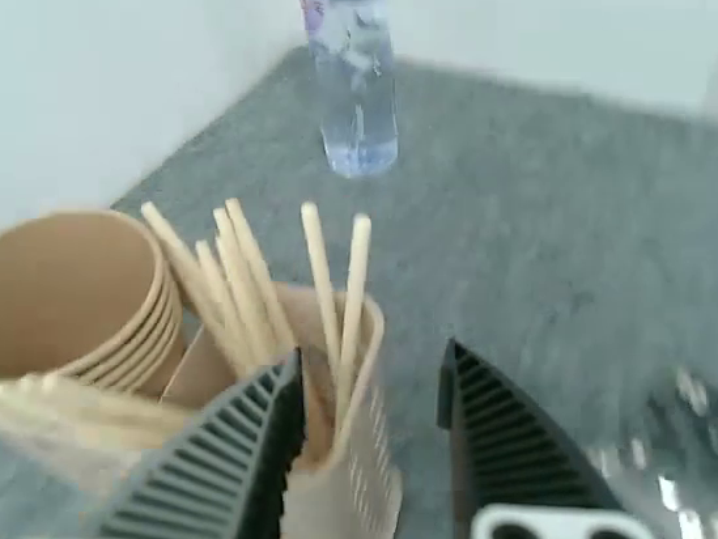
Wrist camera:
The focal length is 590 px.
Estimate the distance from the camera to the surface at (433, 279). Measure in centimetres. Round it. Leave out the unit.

40

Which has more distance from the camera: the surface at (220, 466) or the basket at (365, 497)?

basket at (365, 497)

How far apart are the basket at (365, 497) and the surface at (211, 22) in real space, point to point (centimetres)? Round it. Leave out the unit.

46

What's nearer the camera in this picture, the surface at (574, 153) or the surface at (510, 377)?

surface at (510, 377)

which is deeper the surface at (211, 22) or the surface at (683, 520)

surface at (211, 22)

